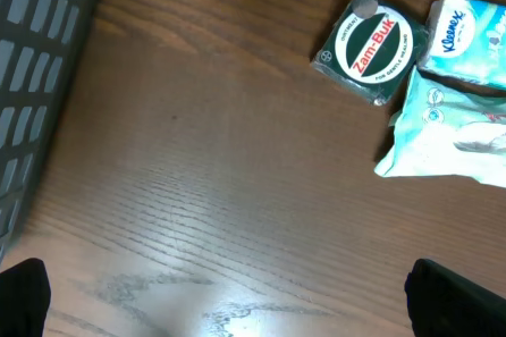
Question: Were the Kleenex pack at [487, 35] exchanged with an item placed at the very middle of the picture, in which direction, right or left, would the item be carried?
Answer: right

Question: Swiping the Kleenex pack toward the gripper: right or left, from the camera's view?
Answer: left

